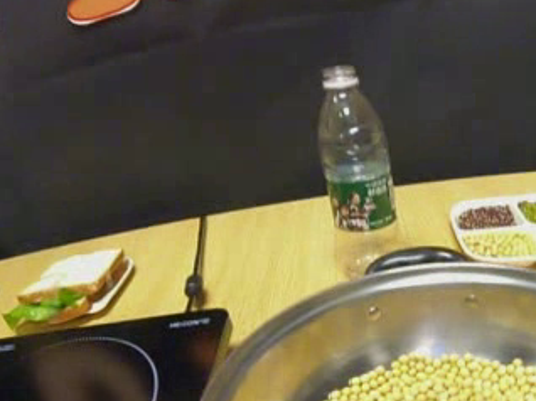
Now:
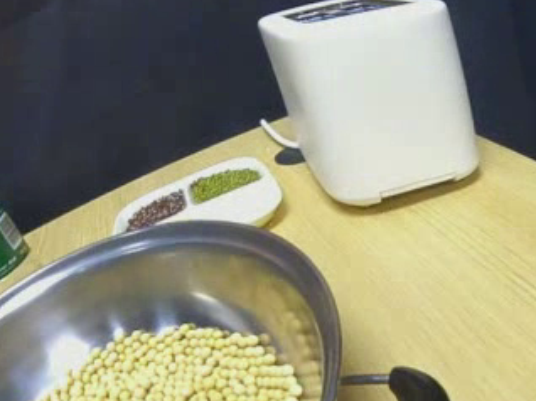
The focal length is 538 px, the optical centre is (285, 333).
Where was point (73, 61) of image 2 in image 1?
[420, 59]
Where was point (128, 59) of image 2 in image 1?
[468, 73]
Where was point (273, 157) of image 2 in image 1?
out of view
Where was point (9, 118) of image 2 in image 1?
hidden
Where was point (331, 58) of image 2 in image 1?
out of view
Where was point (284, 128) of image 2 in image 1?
out of view
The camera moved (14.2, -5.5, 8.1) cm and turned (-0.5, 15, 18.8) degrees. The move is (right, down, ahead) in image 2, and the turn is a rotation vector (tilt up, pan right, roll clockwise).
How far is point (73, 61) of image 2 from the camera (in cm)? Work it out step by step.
In image 1: (420, 59)
Lens distortion: too large to triangulate
Estimated depth: about 57.3 cm
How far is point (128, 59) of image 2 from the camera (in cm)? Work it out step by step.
In image 1: (468, 73)
Lens distortion: too large to triangulate
Estimated depth: about 60.2 cm
